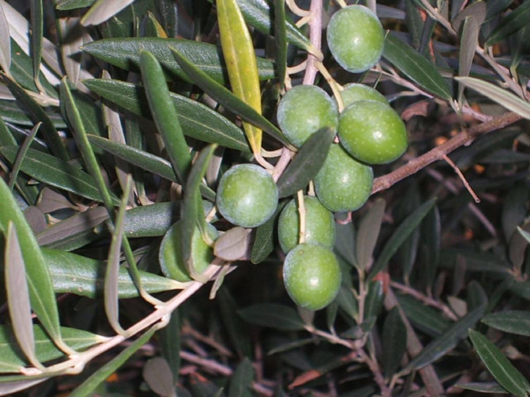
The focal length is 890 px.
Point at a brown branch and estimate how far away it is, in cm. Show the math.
Location: (443, 151)
Edge pixels: (371, 191), (516, 114)
Apparent size = sqrt((516 - 371)^2 + (191 - 114)^2) = 164 px
Physical size ≈ 6.0 cm
Distance = focal length * physical size / apparent size = 890 * 6.0 / 164 = 32.6 cm
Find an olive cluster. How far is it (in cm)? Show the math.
Location: (331, 181)
Edge pixels: (185, 280), (382, 28)
Apparent size = sqrt((382 - 185)^2 + (280 - 28)^2) = 320 px
Physical size ≈ 9.4 cm
Distance = focal length * physical size / apparent size = 890 * 9.4 / 320 = 26.1 cm
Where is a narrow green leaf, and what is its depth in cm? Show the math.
Location: (163, 54)
Edge pixels: (84, 46), (273, 69)
Apparent size = sqrt((273 - 84)^2 + (69 - 46)^2) = 190 px
Physical size ≈ 5.8 cm
Distance = focal length * physical size / apparent size = 890 * 5.8 / 190 = 27.2 cm
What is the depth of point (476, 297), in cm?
43.2
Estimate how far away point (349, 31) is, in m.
0.260
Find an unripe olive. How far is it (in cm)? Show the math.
Location: (372, 132)
Edge pixels: (341, 113), (404, 151)
Apparent size = sqrt((404 - 341)^2 + (151 - 113)^2) = 74 px
Physical size ≈ 2.1 cm
Distance = focal length * physical size / apparent size = 890 * 2.1 / 74 = 25.3 cm
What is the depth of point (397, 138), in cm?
25.4
